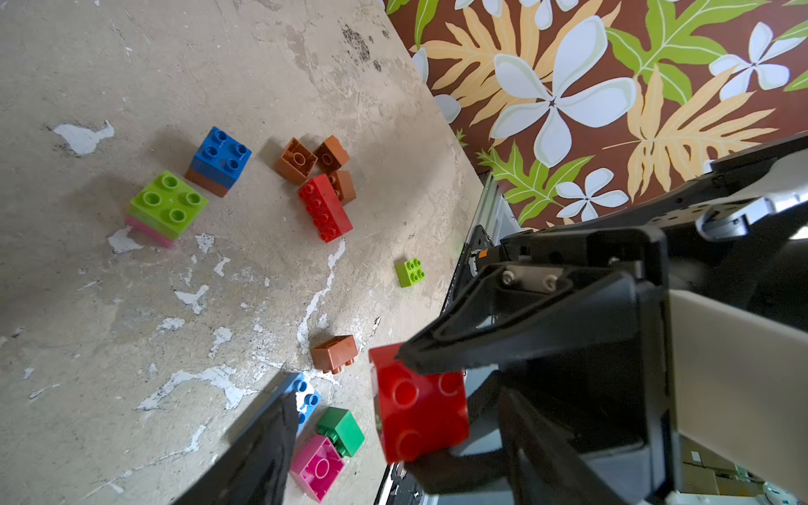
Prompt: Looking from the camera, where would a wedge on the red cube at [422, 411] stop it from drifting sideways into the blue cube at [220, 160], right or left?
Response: Left

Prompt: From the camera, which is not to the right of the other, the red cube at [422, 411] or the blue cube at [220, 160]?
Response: The blue cube

